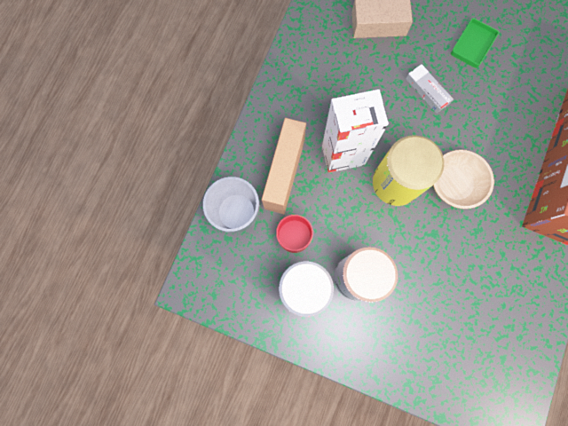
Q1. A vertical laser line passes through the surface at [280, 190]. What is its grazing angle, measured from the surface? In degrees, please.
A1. 90 degrees

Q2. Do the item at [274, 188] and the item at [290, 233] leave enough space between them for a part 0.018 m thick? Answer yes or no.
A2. no

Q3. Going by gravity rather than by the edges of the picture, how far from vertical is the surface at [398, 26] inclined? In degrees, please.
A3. 2 degrees

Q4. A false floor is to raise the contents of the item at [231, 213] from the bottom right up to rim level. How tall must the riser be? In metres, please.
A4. 0.059 m

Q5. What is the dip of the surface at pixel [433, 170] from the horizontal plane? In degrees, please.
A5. 0 degrees

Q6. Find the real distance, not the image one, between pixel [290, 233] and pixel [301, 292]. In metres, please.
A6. 0.147 m

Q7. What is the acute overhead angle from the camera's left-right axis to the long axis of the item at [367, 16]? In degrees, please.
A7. 2 degrees

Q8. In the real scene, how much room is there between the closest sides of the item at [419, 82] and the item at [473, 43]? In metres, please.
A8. 0.060 m

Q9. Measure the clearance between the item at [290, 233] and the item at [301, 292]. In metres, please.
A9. 0.022 m

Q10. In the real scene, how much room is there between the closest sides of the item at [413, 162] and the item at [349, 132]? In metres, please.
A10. 0.019 m

